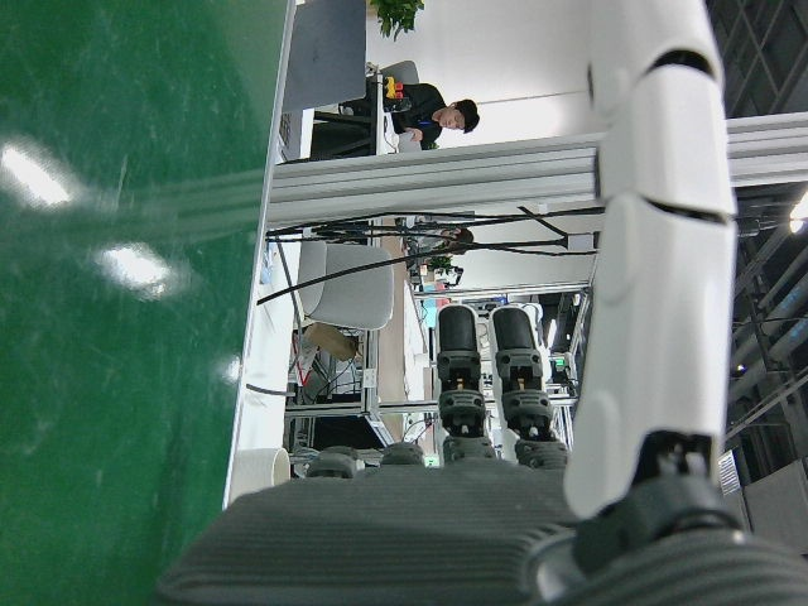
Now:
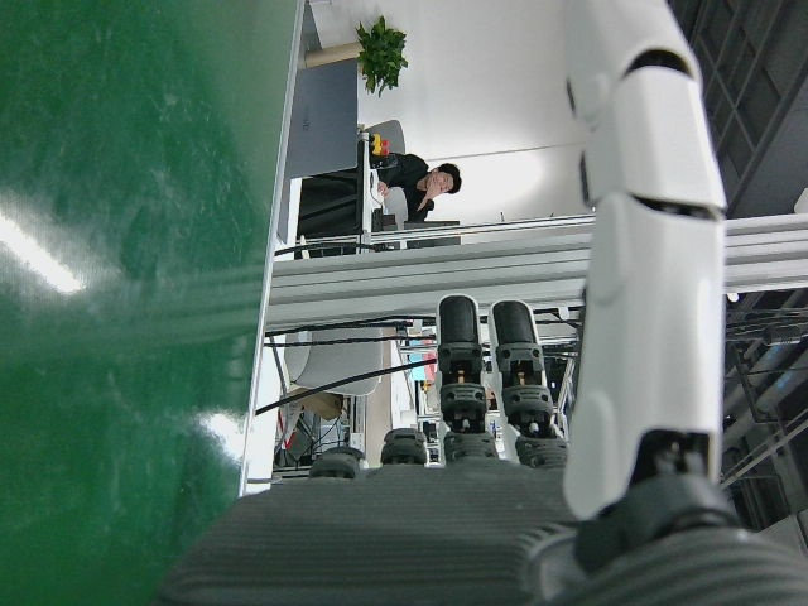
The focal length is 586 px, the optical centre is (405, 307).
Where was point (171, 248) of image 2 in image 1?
[187, 100]
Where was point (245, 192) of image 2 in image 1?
[249, 76]
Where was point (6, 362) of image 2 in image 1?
[74, 139]
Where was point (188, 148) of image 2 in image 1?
[199, 24]
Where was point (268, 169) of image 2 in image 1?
[270, 63]
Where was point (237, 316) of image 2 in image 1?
[243, 177]
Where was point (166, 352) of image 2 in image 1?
[185, 181]
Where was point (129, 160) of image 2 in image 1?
[153, 21]
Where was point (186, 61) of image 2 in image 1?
out of view
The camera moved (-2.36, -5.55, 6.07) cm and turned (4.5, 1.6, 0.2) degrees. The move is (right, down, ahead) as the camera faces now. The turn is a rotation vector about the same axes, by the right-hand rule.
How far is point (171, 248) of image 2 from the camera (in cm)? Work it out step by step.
Same point in image 1: (187, 100)
Lens distortion: small
Without the rotation = (187, 100) rotated by (-4.5, -1.6, -0.2) degrees = (173, 149)
Disparity in y = 149 - 248 = -99 px
Pixels from centre = 149 - 307 = -158 px
Depth = (focal length * move down - pixels from centre * move ahead) / disparity = (586 * (-5.55) - (-158) * 6.07) / (-99) = (-3252.3 - (-959.06)) / (-99) = -2293.24 / (-99) = 23.2 cm
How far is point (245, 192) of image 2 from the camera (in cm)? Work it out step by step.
Same point in image 1: (249, 76)
Lens distortion: small
Without the rotation = (249, 76) rotated by (-4.5, -1.6, -0.2) degrees = (235, 127)
Disparity in y = 127 - 192 = -65 px
Pixels from centre = 127 - 307 = -180 px
Depth = (focal length * move down - pixels from centre * move ahead) / disparity = (586 * (-5.55) - (-180) * 6.07) / (-65) = (-3252.3 - (-1092.6)) / (-65) = -2159.7 / (-65) = 33.2 cm
